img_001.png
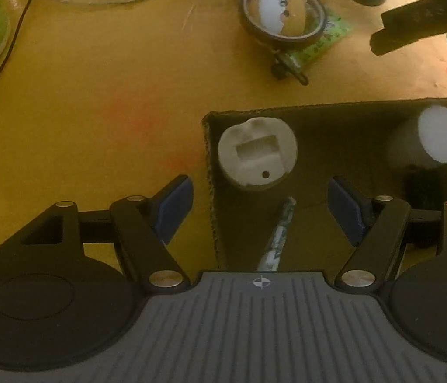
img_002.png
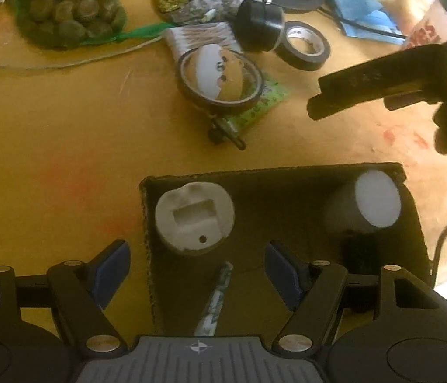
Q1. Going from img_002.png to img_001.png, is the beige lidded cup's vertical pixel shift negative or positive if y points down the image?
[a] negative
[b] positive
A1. [a] negative

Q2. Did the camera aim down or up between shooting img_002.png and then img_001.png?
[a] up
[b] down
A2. [b] down

